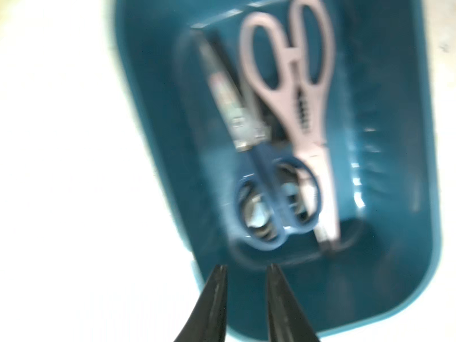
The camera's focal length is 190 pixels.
In the tool frame, what's the up-or-down component of the offset to the pink scissors at x=295, y=118 from the tool axis?
Answer:
Up: 5.1 centimeters
Is the blue-handled scissors at x=275, y=204 still farther away than 3 centimeters along the line the tool tip is pointing?
Answer:
Yes
The box at x=405, y=207 — how far ahead of the fingertips along the approach axis?
Answer:
5.4 centimeters
How far past the fingertips, in the pointing direction, is the pink scissors at x=295, y=118?
Answer:
9.2 centimeters
Tell me whether the box at x=405, y=207 sits left of the fingers.
Answer:
No
